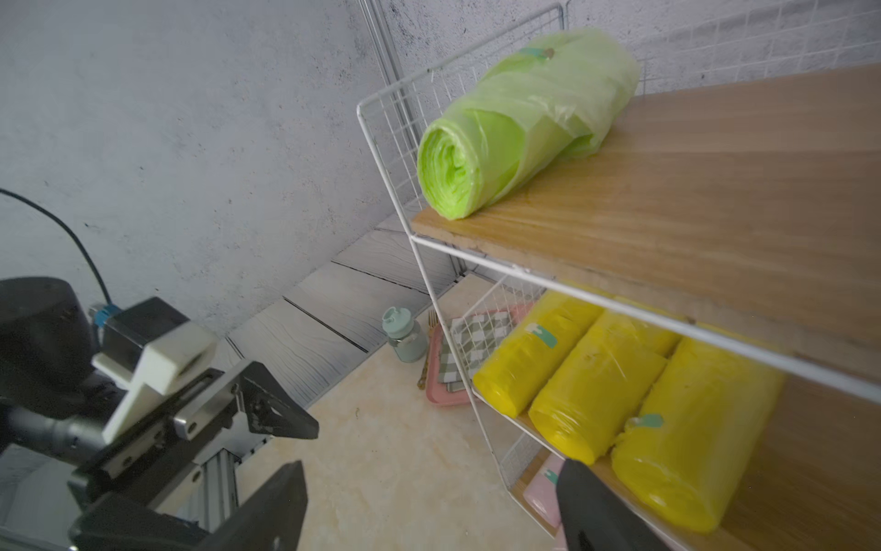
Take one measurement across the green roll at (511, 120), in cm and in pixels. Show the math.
Actual size ≈ 14.3 cm
Opposite edges: (417, 168), (635, 60)
Size in the image = √((635 − 417)² + (168 − 60)²) = 243 px
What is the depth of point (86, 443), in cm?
19.7
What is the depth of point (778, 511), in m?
0.17
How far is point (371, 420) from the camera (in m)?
0.61
